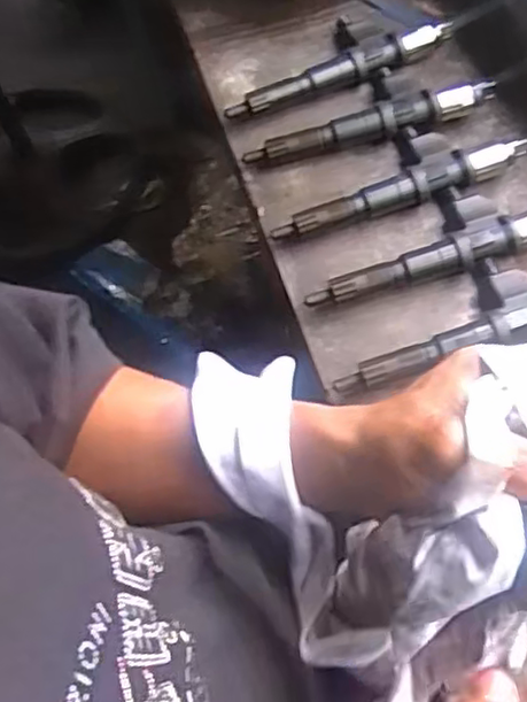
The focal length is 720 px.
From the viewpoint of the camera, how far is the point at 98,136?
1714 mm

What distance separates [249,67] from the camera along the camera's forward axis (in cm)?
60.6

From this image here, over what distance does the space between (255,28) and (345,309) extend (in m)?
0.290

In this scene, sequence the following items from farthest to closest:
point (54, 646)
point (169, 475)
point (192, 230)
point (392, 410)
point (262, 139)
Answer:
point (192, 230) > point (262, 139) > point (169, 475) > point (392, 410) > point (54, 646)

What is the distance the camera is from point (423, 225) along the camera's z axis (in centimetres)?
53.8

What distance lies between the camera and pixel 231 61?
0.611 meters

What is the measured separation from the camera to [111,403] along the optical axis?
0.389 meters

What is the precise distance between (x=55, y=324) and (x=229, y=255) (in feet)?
1.541

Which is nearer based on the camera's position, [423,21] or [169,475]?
[169,475]

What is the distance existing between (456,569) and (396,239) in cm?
29.8

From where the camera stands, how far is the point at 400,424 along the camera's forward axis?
310 millimetres

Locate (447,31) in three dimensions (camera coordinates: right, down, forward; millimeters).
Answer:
(161, -283, 589)

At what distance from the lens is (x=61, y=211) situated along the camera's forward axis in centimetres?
179.9

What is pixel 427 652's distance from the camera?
352 millimetres

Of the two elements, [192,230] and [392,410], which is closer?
[392,410]

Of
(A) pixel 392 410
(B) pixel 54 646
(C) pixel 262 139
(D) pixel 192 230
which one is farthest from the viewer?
(D) pixel 192 230

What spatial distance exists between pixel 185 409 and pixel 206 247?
1.727 ft

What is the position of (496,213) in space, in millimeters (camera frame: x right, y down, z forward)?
(175, -104, 511)

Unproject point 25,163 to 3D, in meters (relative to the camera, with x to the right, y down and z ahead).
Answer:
(-0.556, -0.459, 1.796)

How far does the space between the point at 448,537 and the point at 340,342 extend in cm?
22.4

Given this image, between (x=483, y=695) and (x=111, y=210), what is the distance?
1.544m

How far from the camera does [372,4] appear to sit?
2.093ft

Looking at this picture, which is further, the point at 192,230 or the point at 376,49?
the point at 192,230
